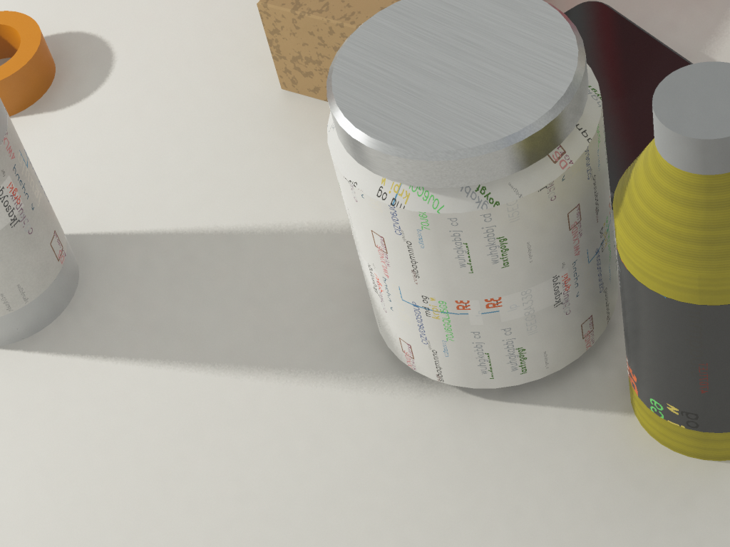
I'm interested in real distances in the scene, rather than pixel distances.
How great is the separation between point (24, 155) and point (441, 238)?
0.17 metres

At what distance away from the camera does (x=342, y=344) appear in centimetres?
54.6

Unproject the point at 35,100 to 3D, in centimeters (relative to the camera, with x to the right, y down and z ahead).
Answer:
(-13.9, -7.3, 66.5)

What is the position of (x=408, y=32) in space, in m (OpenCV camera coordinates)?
(0.013, -0.074, 0.479)

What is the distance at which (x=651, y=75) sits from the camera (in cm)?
59.6

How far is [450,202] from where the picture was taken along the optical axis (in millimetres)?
453

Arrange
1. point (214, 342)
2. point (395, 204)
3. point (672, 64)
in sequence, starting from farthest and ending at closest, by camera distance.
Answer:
point (672, 64)
point (214, 342)
point (395, 204)

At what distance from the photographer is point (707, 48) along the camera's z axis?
61.3 centimetres

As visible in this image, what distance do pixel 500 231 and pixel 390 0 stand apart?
16.5 centimetres

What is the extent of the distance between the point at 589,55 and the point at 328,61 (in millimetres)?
101

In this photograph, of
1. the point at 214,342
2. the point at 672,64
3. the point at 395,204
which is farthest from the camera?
the point at 672,64

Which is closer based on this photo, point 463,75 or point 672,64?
point 463,75

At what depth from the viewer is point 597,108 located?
0.47m

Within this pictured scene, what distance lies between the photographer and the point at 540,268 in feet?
1.56

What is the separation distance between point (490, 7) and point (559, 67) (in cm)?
3.7

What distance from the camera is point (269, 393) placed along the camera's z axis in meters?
0.54

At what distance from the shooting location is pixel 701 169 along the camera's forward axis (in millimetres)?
412

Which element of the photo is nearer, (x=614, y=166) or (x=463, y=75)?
(x=463, y=75)

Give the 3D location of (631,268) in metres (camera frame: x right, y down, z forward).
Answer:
(0.075, -0.001, 0.443)

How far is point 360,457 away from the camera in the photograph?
512 millimetres

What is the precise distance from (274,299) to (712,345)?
0.585 feet

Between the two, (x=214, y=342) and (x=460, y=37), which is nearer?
(x=460, y=37)

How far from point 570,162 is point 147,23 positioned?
0.29 meters
